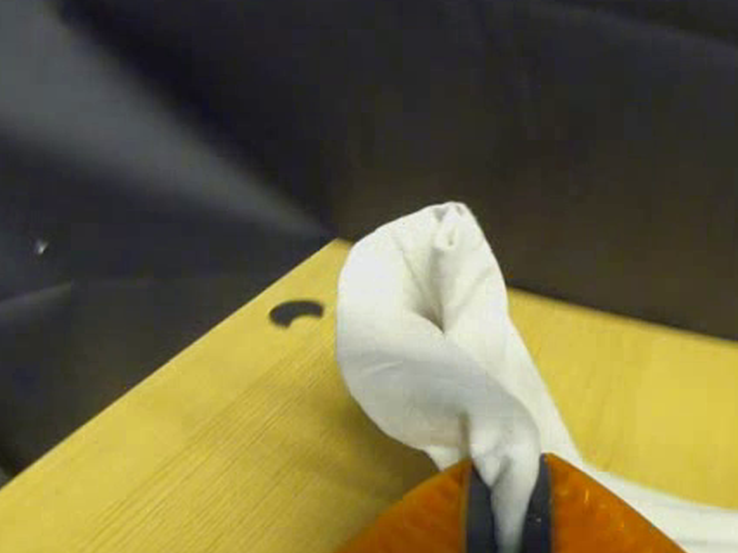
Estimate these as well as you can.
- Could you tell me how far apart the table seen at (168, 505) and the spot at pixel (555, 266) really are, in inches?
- 13.3in or so.
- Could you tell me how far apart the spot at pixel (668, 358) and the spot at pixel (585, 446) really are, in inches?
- 5.0in or so.
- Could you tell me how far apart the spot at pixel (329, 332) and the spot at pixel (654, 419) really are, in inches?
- 9.9in or so.
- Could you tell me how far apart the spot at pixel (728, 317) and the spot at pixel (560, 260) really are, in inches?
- 5.7in or so.
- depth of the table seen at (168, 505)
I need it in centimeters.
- It's roughly 27.8cm from the lens.
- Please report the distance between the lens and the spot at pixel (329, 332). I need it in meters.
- About 0.434m.
